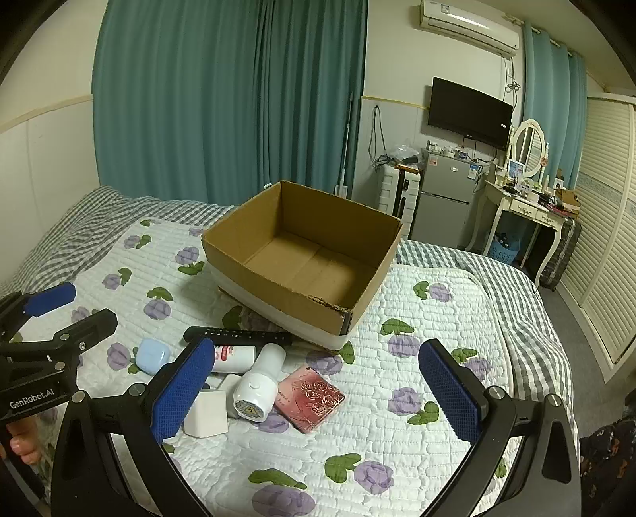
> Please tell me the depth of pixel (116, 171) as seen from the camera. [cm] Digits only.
81.3
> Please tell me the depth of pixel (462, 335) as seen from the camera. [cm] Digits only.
31.7
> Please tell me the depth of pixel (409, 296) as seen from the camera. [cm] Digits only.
37.9
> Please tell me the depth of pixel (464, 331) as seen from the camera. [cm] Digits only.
32.1
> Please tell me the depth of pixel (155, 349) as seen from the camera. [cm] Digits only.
26.9
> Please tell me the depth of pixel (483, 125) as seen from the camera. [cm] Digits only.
137.5
